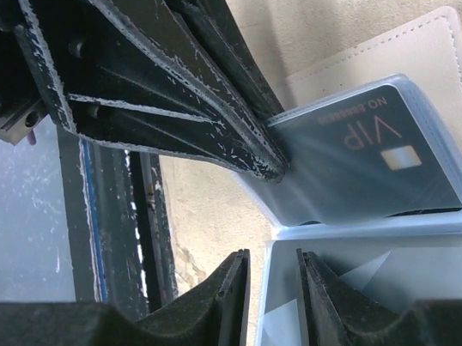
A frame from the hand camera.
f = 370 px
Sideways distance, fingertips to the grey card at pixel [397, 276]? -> 4.4 centimetres right
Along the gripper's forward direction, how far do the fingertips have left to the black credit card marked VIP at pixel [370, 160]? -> 1.3 centimetres
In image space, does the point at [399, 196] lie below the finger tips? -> no
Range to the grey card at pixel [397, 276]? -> 13.0 centimetres
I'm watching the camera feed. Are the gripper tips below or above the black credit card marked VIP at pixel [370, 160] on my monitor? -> below
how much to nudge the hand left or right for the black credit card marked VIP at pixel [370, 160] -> 3.4 centimetres right
